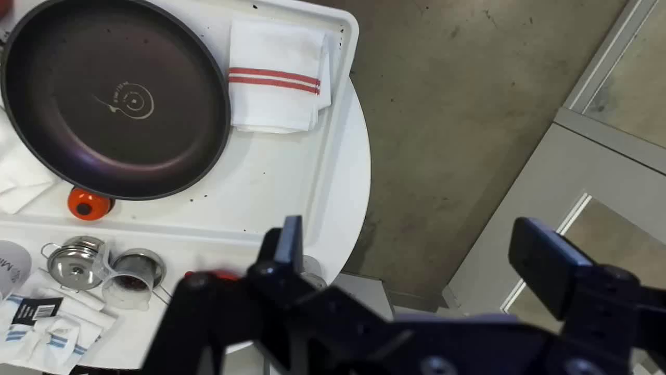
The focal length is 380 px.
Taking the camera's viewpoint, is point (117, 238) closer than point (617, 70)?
Yes

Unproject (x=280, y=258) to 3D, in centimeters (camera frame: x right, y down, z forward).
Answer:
(-1.7, 2.3, 12.3)

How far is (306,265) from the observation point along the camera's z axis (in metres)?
0.778

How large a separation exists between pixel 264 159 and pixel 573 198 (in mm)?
1171

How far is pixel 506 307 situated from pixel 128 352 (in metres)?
1.304

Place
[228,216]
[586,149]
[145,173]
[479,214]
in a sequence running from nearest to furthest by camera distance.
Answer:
[145,173]
[228,216]
[586,149]
[479,214]

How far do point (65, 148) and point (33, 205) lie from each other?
0.143 m

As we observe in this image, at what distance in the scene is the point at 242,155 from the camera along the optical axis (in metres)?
0.685

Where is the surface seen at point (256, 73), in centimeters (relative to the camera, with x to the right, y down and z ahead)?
(-12.2, -18.2, 60.6)

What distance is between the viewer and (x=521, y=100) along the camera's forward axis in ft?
4.776

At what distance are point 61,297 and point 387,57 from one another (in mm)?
1129

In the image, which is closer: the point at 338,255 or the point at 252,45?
the point at 252,45

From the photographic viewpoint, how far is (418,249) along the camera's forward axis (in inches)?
67.64

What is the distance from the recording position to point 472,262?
1.727 m

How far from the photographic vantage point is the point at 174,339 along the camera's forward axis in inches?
3.37

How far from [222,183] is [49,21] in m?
0.340

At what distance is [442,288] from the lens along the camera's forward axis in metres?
1.859

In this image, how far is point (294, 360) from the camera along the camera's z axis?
101 mm

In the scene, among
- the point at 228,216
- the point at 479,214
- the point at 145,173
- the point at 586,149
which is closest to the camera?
the point at 145,173

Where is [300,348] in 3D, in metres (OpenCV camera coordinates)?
(-0.008, 0.041, 0.097)

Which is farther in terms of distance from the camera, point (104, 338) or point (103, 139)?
point (104, 338)

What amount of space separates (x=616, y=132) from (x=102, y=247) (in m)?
1.504

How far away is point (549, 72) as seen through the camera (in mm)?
1426
